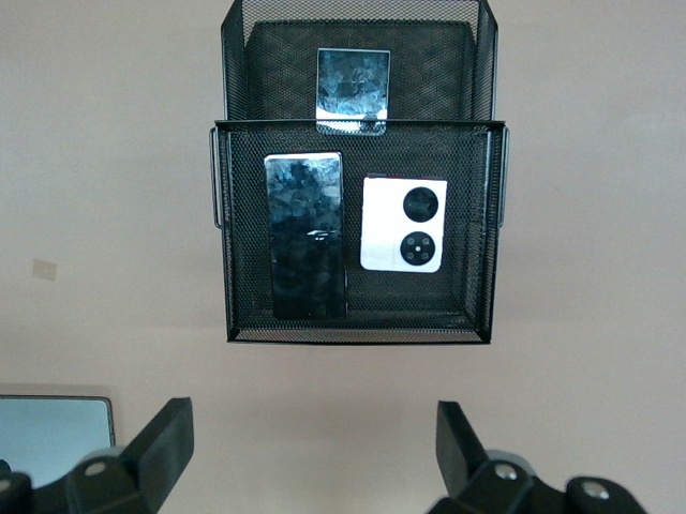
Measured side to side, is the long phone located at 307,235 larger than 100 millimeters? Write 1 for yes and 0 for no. 0
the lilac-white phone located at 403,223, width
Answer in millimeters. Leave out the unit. 75
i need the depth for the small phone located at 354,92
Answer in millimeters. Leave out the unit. 418
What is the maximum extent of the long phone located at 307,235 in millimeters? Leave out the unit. 154
